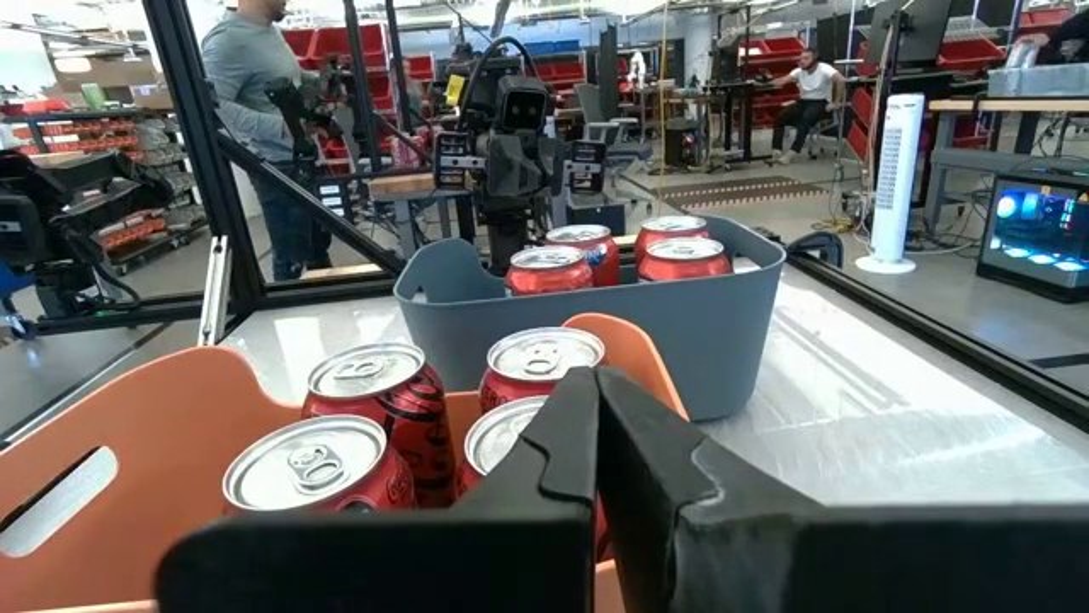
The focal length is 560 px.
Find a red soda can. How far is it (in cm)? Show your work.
Location: (535, 356)
Opposite edges: (482, 378), (601, 343)
Size in the image = √((601 - 482)² + (378 - 343)²) = 124 px
True size ≈ 5.5 cm
Distance from the camera = focal length × true size / size in the image = 560 × 5.5 / 124 = 24.8 cm
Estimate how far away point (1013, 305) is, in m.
2.524
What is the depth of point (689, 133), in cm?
431.3
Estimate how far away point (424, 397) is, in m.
0.247
